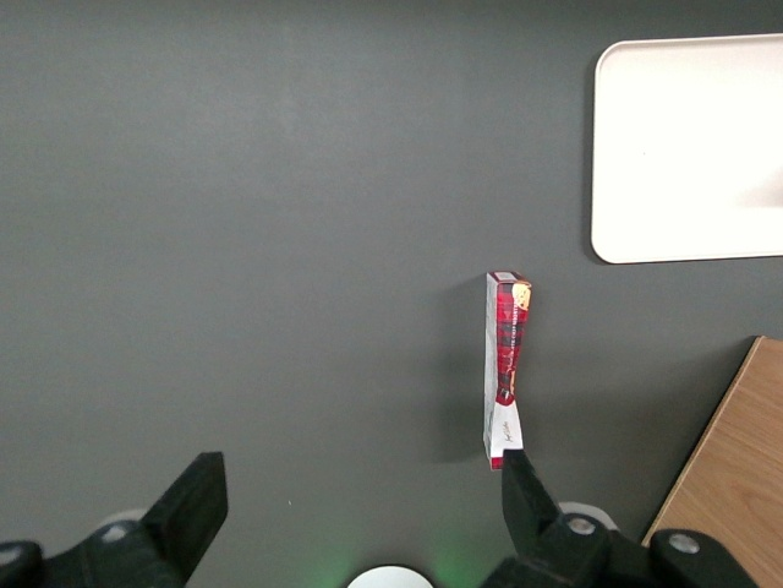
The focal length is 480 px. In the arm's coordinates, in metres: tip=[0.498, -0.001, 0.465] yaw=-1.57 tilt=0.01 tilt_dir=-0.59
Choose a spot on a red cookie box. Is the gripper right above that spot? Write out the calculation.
Red cookie box: at (507, 369)
Spot straight below the gripper: (381, 284)
Offset right in the picture ~ 0.144 m
Offset up in the picture ~ -0.088 m
Picture right, in the arm's axes = (cos(yaw), sin(yaw)) = (cos(-1.57), sin(-1.57)) = (0.001, -1.000)
Picture up, in the arm's axes = (-sin(yaw), cos(yaw)) = (1.000, 0.001)
Move = offset right * picture right + offset up * picture up = 0.144 * (0.001, -1.000) + (-0.088) * (1.000, 0.001) = (-0.088, -0.144) m
Target = tip + move = (0.498, -0.001) + (-0.088, -0.144) = (0.410, -0.145) m
Length of the move = sqrt((-0.088)**2 + (-0.144)**2) = 0.169 m
Lined up (within 0.02 m)? 0.169 >= 0.02, so no
